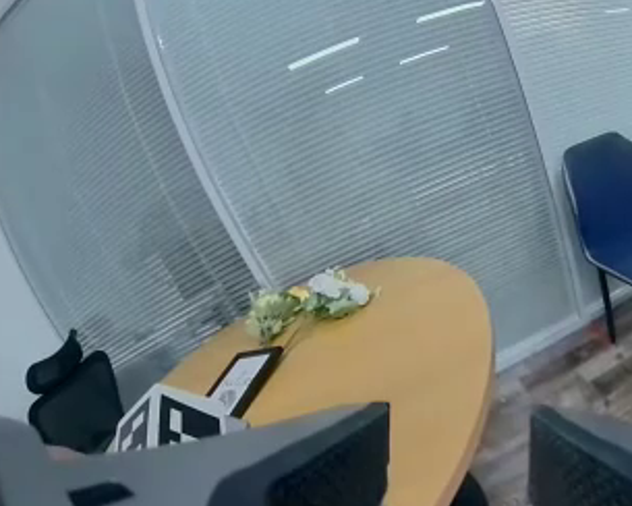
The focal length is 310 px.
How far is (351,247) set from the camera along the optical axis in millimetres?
1080

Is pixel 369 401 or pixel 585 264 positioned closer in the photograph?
pixel 369 401

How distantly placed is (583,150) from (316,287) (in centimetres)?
100.4

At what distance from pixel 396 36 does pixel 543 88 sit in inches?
21.01

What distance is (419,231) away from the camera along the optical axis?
3.349 feet

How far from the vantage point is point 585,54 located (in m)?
0.711

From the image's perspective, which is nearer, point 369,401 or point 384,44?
point 369,401

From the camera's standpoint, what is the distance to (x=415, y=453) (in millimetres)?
294

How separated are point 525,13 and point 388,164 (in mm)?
722

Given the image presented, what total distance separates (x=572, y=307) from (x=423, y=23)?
1.266 metres

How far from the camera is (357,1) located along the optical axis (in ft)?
2.778

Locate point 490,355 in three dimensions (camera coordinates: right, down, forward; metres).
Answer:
(0.213, 0.137, 0.346)

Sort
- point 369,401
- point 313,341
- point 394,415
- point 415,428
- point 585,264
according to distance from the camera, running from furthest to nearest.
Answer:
point 585,264, point 313,341, point 369,401, point 394,415, point 415,428

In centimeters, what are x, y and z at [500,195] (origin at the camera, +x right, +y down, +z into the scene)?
(61.6, -20.5, 93.2)

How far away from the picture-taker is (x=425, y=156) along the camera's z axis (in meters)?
0.945

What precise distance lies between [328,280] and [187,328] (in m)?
0.822

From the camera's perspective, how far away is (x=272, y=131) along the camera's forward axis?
101.4 centimetres

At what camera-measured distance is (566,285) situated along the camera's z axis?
3.202 feet

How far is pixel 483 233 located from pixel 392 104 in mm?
542

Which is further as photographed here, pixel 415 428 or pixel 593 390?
pixel 593 390

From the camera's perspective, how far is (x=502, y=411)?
973mm

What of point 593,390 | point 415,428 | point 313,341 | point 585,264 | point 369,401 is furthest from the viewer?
point 585,264

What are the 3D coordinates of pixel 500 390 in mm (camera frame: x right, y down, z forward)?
(706, 586, 1056)
